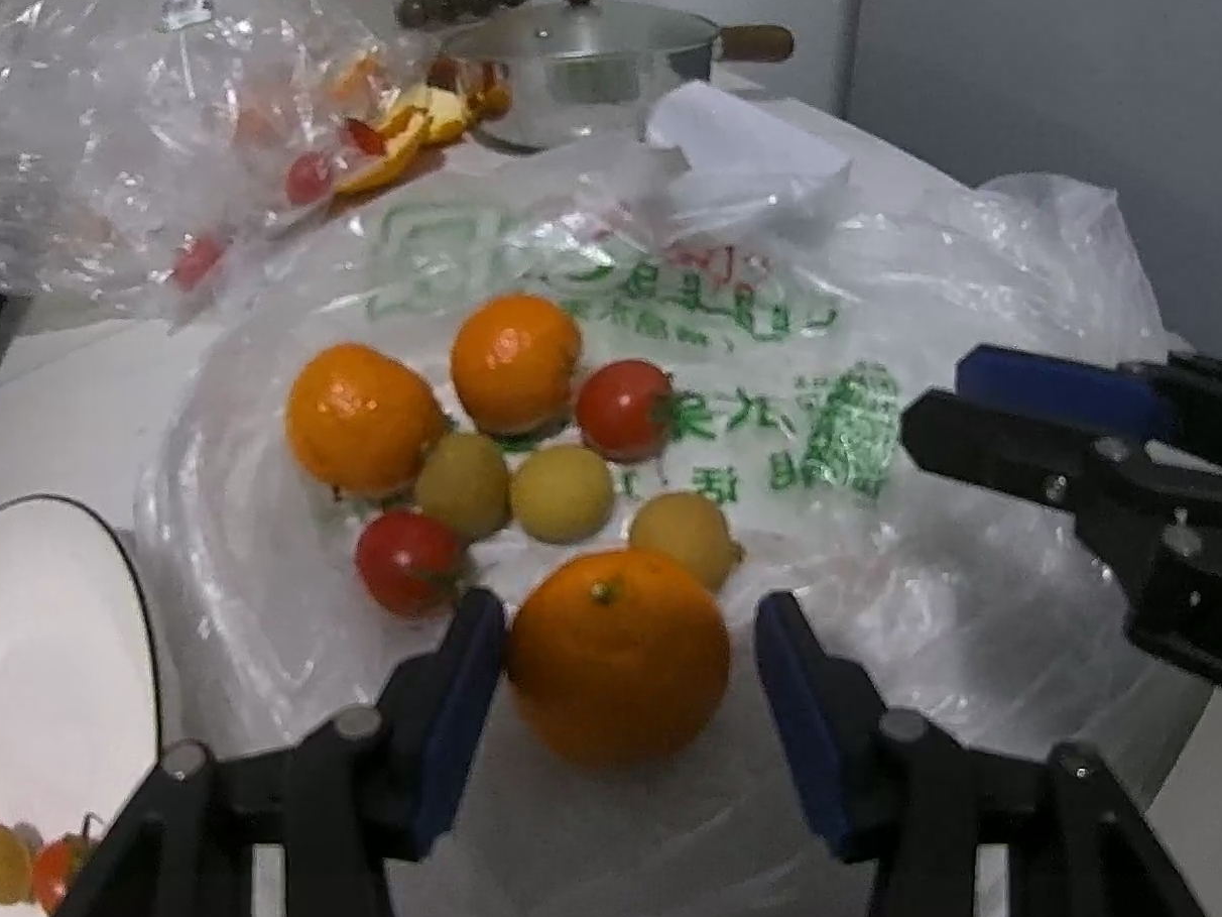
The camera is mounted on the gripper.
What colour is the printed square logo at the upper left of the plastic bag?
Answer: Green
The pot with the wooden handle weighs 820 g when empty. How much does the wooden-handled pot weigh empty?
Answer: It weighs 820 g when empty.
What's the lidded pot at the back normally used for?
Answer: It's normally used for cooking food on a stove.
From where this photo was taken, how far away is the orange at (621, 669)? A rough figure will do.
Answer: ~10 centimetres
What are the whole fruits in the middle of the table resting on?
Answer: A clear plastic bag
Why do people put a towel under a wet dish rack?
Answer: To soak up the water that drips off the dishes.
